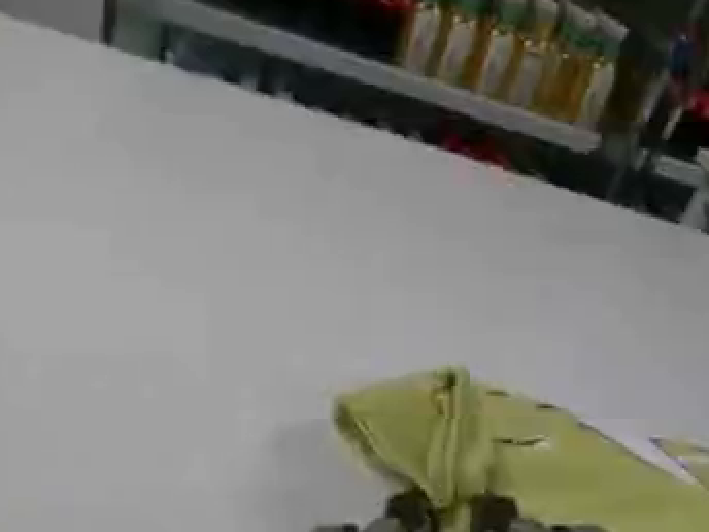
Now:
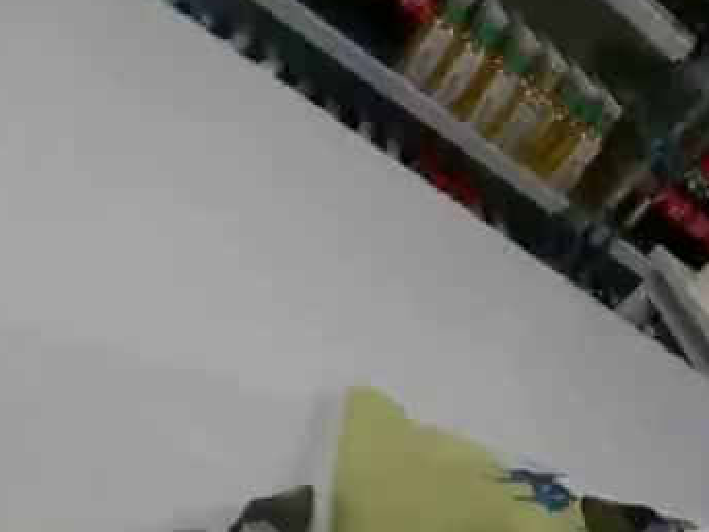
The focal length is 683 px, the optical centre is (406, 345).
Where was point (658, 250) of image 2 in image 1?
[703, 153]
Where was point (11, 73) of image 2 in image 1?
[19, 140]
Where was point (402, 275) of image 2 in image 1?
[399, 218]
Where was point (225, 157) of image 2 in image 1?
[215, 161]
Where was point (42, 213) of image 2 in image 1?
[59, 232]
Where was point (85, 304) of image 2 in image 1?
[104, 288]
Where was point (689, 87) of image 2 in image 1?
out of view
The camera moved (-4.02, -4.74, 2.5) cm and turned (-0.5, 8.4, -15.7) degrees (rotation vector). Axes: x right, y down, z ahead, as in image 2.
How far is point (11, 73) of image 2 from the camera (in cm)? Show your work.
Match in image 1: (19, 140)
Lens distortion: small
Corrected for the turn = (19, 140) rotated by (0.5, -8.4, 15.7) degrees = (-45, -8)
Parallax in y = -8 − 73 = -81 px
Pixels from centre = -8 − 345 = -353 px
Depth = (focal length × move down − pixels from centre × move ahead) ÷ parallax = (683 × (-4.74) − (-353) × 2.5) ÷ (-81) = (-3237.42 − (-882.5)) ÷ (-81) = -2354.92 ÷ (-81) = 29.1 cm
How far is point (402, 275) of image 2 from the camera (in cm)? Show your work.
Match in image 1: (399, 218)
Lens distortion: small
Corrected for the turn = (399, 218) rotated by (0.5, -8.4, 15.7) degrees = (335, 200)
Parallax in y = 200 − 275 = -75 px
Pixels from centre = 200 − 345 = -145 px
Depth = (focal length × move down − pixels from centre × move ahead) ÷ parallax = (683 × (-4.74) − (-145) × 2.5) ÷ (-75) = (-3237.42 − (-362.5)) ÷ (-75) = -2874.92 ÷ (-75) = 38.3 cm
